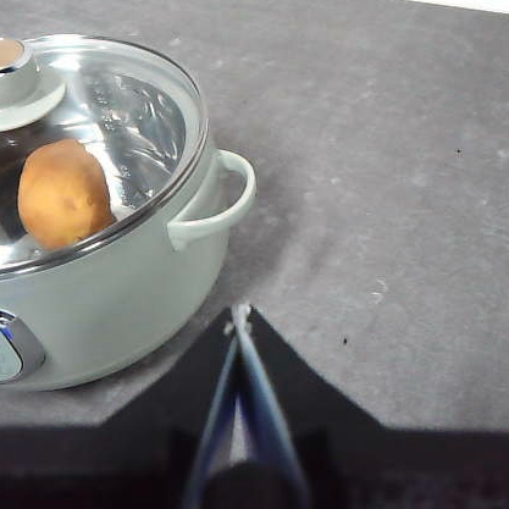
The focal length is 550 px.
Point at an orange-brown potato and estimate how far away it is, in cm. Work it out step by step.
Location: (65, 193)
Opposite edges: (18, 208), (105, 179)
Size in pixels = sqrt((105 - 18)^2 + (208 - 179)^2) = 92 px
True size ≈ 6.1 cm
Distance = focal length * true size / size in pixels = 550 * 6.1 / 92 = 36.5 cm
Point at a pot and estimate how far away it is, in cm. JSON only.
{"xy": [84, 291], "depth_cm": 30.3}
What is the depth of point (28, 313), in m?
0.299
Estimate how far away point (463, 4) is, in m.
0.711
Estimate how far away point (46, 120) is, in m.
0.333
